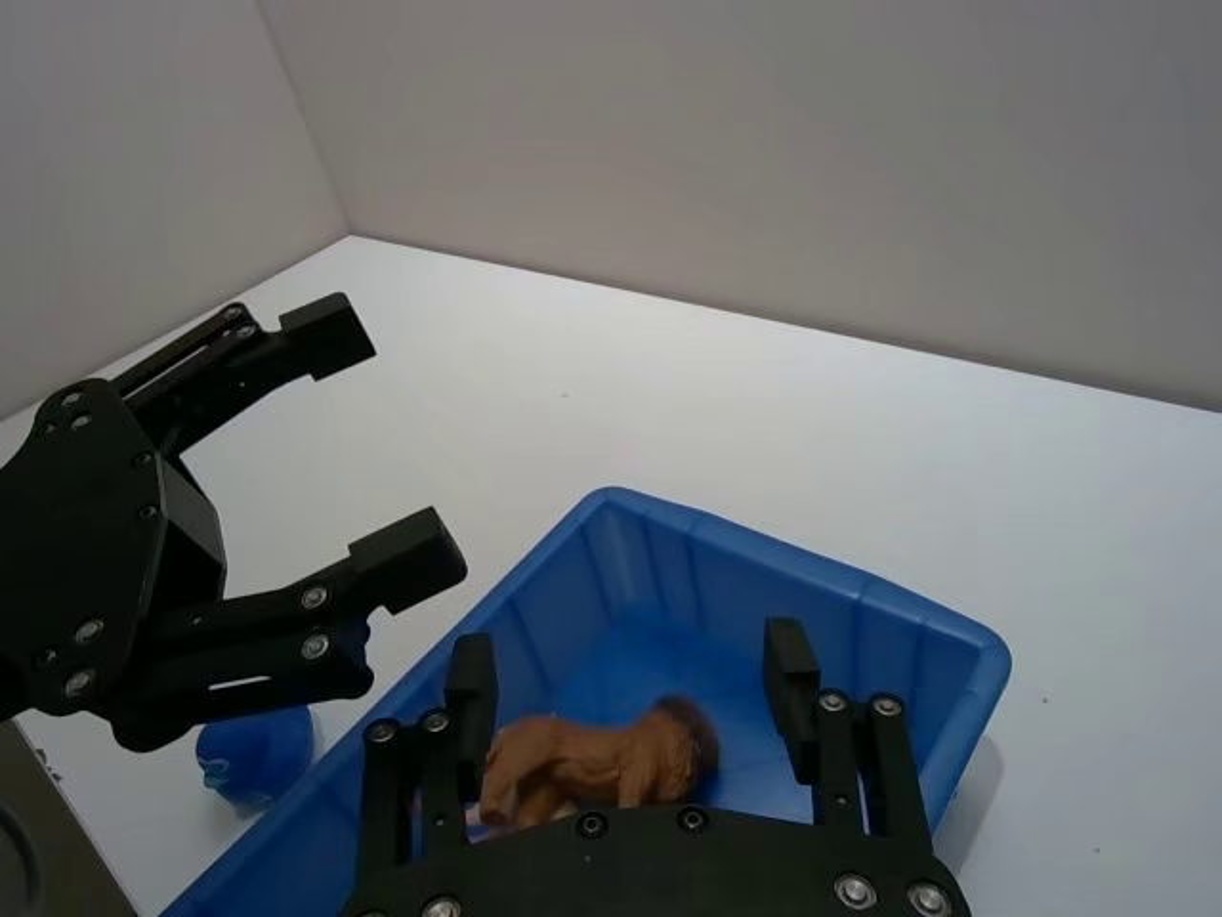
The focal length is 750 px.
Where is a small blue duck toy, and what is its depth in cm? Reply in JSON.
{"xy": [258, 751], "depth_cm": 31.6}
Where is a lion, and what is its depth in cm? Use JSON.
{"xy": [602, 755], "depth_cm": 27.1}
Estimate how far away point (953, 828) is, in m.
0.272
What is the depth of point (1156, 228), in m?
0.372
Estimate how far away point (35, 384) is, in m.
0.685
